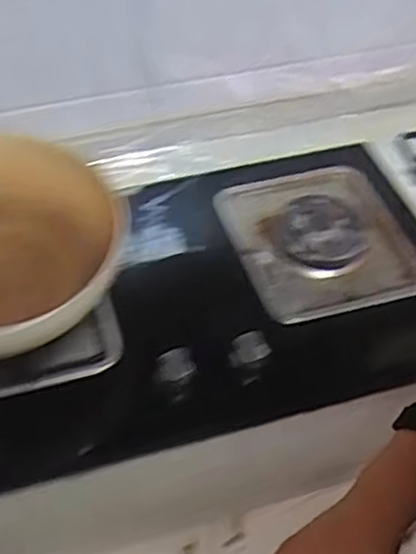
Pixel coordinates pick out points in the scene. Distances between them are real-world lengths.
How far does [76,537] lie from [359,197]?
607mm

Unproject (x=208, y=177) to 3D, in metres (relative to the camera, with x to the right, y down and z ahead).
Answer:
(-0.001, -0.148, 1.003)

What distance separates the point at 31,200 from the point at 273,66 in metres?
0.43

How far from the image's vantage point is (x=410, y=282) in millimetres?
885

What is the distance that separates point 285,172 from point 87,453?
0.51 m

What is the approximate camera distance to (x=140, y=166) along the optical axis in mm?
1060

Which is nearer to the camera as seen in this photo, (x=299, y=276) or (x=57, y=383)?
(x=57, y=383)

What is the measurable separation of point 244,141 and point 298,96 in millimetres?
108

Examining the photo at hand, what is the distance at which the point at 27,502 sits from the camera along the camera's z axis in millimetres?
673

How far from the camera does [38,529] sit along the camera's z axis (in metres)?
0.67

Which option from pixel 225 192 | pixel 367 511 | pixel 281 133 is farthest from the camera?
pixel 281 133

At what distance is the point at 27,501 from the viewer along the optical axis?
67.3cm

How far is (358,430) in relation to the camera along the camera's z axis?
29.58 inches

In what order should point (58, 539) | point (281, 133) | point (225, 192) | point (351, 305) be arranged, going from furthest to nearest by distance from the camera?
point (281, 133), point (225, 192), point (351, 305), point (58, 539)

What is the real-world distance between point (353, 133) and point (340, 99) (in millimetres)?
69

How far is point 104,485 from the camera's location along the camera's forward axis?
2.296ft

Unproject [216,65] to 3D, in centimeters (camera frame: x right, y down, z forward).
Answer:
(1.2, -30.7, 99.1)

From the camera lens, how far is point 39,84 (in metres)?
0.91

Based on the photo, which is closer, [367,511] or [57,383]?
[367,511]

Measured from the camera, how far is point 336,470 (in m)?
0.74

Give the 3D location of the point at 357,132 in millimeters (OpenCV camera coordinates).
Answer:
(250, -241, 1144)

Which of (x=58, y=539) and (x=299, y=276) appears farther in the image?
(x=299, y=276)

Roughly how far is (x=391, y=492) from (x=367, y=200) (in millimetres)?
577
